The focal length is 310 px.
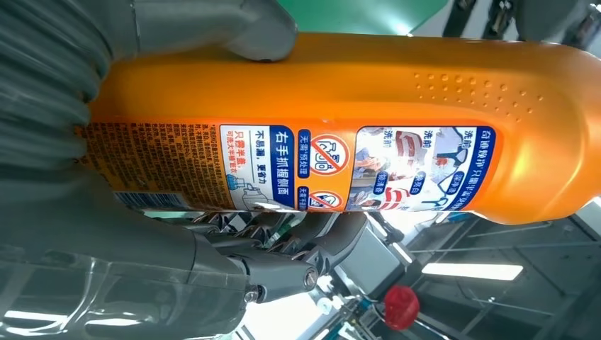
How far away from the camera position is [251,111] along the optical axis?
0.345ft

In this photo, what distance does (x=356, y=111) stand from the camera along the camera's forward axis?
0.342ft

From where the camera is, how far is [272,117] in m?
0.105

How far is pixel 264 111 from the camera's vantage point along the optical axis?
10.5cm

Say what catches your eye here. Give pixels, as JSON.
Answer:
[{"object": "printed label", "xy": [333, 166]}]

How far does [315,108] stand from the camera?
4.11 inches

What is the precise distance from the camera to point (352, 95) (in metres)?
0.104
